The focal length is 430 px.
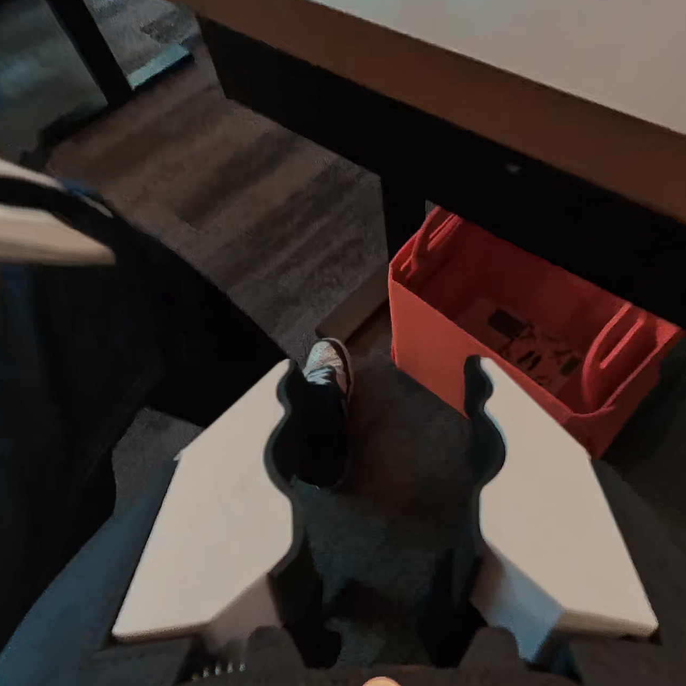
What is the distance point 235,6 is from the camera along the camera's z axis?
1.017 ft

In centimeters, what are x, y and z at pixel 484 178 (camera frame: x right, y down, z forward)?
(10.0, -11.0, 31.1)

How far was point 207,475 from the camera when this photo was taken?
8.8 cm

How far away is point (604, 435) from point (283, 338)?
680 millimetres

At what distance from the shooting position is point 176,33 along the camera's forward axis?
184.4 cm

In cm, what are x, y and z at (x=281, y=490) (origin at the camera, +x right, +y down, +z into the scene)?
(-1.2, 2.9, 8.2)

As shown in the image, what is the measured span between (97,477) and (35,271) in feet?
0.541

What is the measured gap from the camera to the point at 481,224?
13.38 inches

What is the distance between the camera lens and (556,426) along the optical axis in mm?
94

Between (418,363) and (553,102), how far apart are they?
649mm

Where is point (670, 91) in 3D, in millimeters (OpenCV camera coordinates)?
(133, -99, 178)

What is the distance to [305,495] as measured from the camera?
793 millimetres

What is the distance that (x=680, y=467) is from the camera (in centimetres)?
69.8

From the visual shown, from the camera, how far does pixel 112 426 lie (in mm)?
361

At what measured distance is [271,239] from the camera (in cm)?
119.0

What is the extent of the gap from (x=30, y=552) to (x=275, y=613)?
0.318m
